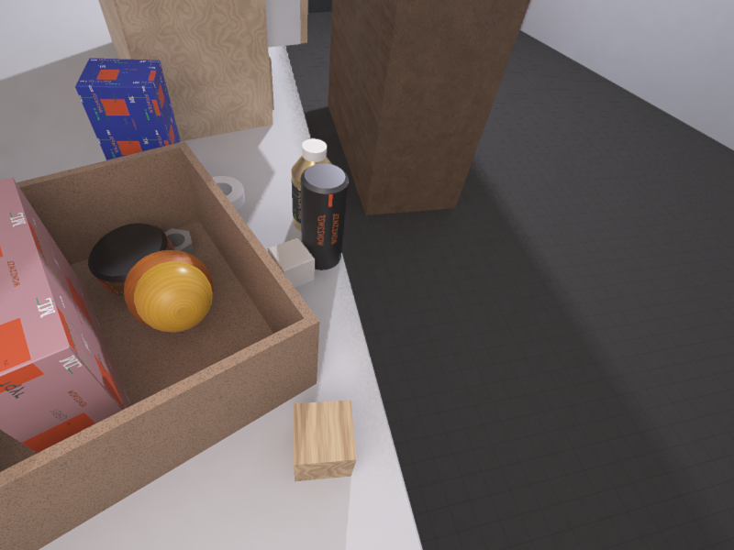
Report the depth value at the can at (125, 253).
45.5 cm.
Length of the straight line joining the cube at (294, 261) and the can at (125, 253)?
approx 18.3 cm
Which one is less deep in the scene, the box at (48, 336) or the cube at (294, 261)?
The closer one is the box.
